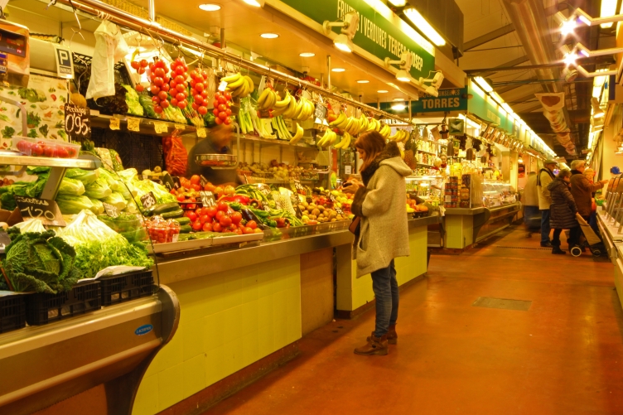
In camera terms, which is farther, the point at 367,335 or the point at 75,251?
the point at 367,335

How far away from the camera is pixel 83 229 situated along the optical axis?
2.43 m

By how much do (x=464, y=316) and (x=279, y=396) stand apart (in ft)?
9.05

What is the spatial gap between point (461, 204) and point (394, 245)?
21.6 ft

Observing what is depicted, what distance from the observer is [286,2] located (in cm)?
556

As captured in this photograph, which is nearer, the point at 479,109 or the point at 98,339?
the point at 98,339

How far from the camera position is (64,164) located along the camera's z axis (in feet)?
7.60

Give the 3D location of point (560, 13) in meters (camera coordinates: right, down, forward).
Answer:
(2.52, -1.96, 5.65)

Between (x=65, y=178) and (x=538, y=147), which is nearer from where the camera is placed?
(x=65, y=178)

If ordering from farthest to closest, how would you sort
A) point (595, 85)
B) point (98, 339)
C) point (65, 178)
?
point (595, 85), point (65, 178), point (98, 339)

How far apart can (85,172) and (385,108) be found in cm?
1038

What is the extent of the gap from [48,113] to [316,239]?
250 centimetres

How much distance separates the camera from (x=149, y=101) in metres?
5.47

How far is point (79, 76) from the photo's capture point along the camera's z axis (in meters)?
4.88

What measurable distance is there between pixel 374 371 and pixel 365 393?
423mm

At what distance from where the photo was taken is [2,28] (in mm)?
2559

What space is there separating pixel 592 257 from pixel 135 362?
9.84 metres

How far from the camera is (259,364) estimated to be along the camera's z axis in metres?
3.98

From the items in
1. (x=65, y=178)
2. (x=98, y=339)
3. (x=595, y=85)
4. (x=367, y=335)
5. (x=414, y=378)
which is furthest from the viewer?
(x=595, y=85)

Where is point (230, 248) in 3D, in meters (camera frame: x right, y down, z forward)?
(-0.52, 0.26, 3.57)

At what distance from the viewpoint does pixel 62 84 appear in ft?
15.7

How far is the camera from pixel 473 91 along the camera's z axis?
13.7m

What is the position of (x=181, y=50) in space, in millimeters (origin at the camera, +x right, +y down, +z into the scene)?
(-1007, -1208, 4289)
